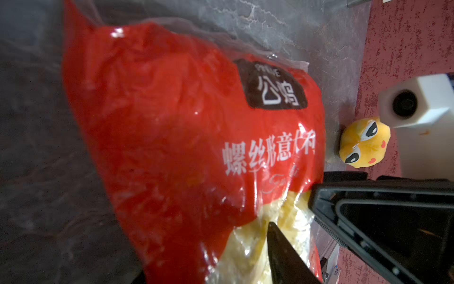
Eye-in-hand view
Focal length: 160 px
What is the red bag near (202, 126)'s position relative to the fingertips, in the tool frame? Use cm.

0.8 cm left, 6.4 cm up and 0.2 cm back

